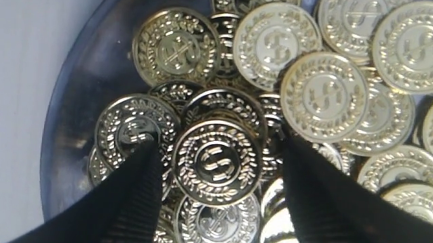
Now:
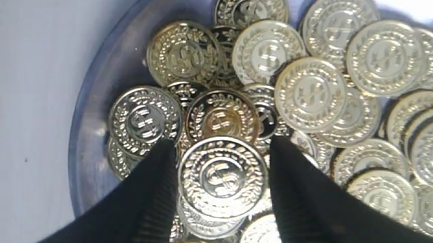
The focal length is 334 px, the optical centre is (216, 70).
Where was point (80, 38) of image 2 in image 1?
[55, 30]
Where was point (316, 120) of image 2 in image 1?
[335, 127]
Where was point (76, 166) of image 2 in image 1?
[51, 180]
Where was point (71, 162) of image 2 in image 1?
[45, 176]
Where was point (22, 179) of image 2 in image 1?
out of view
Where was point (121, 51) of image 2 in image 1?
[102, 44]
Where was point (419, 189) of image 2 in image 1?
out of view
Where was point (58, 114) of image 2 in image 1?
[32, 119]
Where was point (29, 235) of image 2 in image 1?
out of view
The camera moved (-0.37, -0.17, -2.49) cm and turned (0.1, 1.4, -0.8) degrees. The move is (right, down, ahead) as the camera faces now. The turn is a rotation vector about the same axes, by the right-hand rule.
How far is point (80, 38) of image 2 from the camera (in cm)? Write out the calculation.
In image 1: (55, 30)
Lens distortion: small
Corrected for the turn = (55, 30) rotated by (-0.1, -1.4, 0.8) degrees = (45, 28)
Disparity in x = 45 − 80 = -35 px
Pixels from centre = 45 − 216 = -171 px
Depth = (focal length × move right − pixels from centre × move ahead) ÷ disparity = (334 × (-0.37) − (-171) × (-2.49)) ÷ (-35) = (-123.58 − 425.79) ÷ (-35) = -549.37 ÷ (-35) = 15.7 cm
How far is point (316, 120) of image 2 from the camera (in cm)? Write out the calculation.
In image 1: (335, 127)
Lens distortion: small
Corrected for the turn = (335, 127) rotated by (-0.1, -1.4, 0.8) degrees = (325, 129)
Disparity in x = 325 − 316 = 9 px, too small to triangulate
Depth ≈ 15.5 cm
